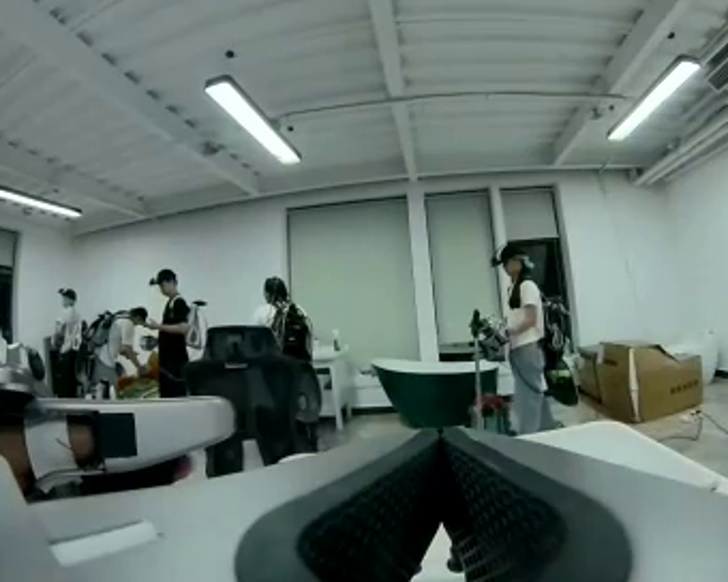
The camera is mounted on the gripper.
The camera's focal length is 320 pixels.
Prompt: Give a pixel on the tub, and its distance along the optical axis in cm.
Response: (437, 394), 276 cm

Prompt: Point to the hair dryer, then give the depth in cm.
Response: This photo doesn't show any hair dryer.

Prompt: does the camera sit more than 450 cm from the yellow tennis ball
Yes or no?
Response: I don't see a yellow tennis ball.

